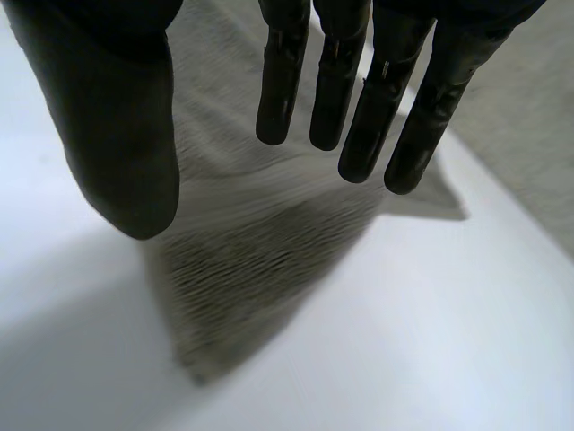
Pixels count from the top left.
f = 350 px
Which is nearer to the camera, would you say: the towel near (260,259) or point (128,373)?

point (128,373)

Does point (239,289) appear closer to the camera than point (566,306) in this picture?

yes

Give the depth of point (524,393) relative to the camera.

around 0.266 metres

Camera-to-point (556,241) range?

around 0.603 metres

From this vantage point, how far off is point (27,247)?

around 0.142 metres

